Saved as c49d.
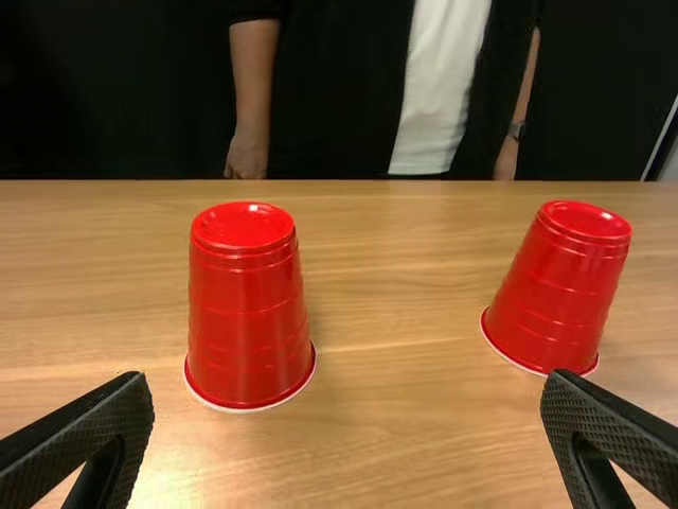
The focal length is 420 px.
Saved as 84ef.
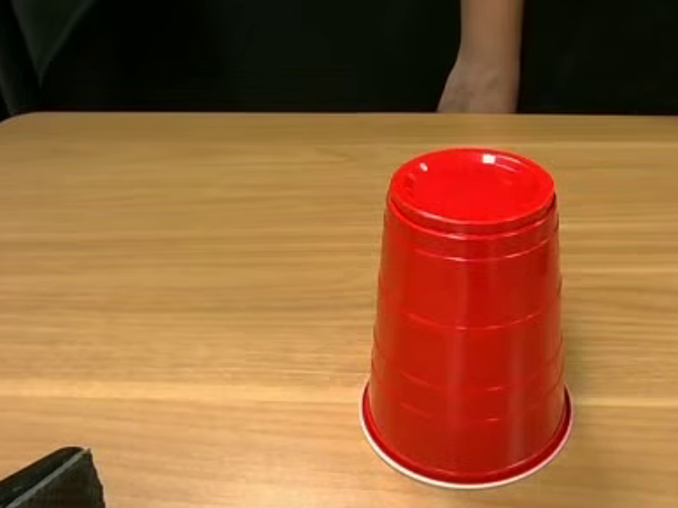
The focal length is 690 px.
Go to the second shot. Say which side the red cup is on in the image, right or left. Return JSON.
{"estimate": "right"}

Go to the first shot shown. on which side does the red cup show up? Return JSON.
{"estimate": "right"}

